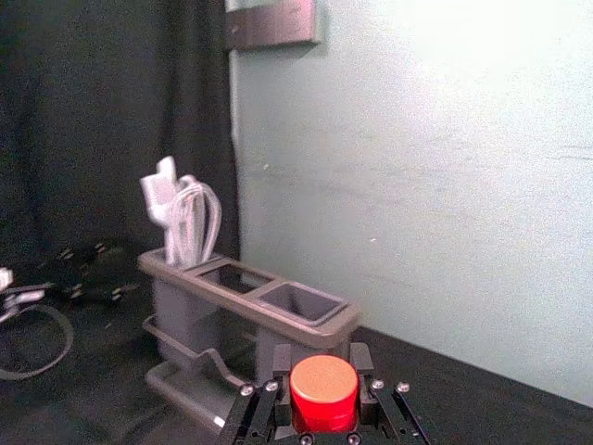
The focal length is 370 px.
- How far from the camera would you say the spot at (551, 190) is? Reply in plain English.
- Close to 0.639 m.
- Need depth of the spot at (361, 51) from the camera. Reply in plain English.
- The depth is 0.767 m.
- So how far away from us is the spot at (205, 308) in this picture? Reply in plain English.
- Its depth is about 0.383 m.
- what depth is the spot at (43, 298) at
Reply in plain English.
- Roughly 0.421 m.
- Is the spot at (417, 382) out past 0.8 m from the camera? Return a boolean.
- False
